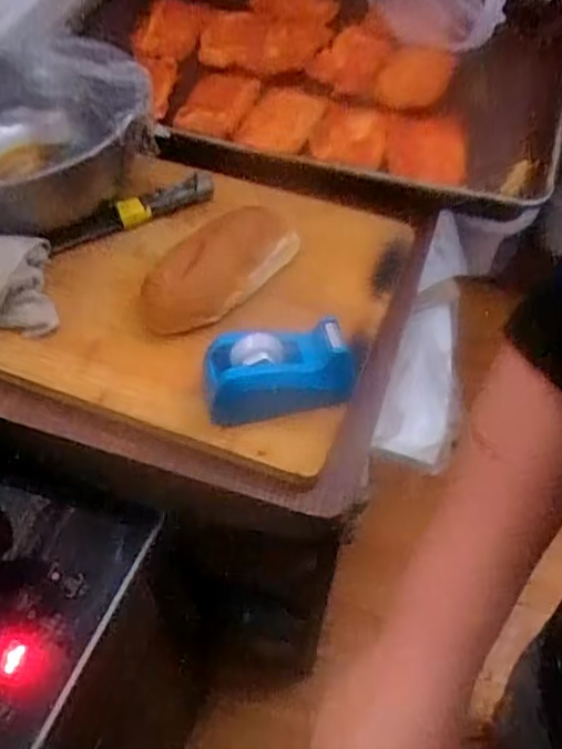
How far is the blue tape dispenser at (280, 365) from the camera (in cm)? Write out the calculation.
Endpoints: (203, 383), (356, 357)
Actual span: about 12.1 cm
Apparent span = sqrt((356 - 203)^2 + (383 - 357)^2) = 155 px
Focal length: about 680 px
Distance = focal length * actual span / apparent span = 680 * 12.1 / 155 = 53.1 cm
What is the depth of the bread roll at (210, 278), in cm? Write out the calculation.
Endpoints: (144, 325), (283, 218)
Actual span: about 15.5 cm
Apparent span = sqrt((283 - 144)^2 + (325 - 218)^2) = 175 px
Distance = focal length * actual span / apparent span = 680 * 15.5 / 175 = 60.2 cm
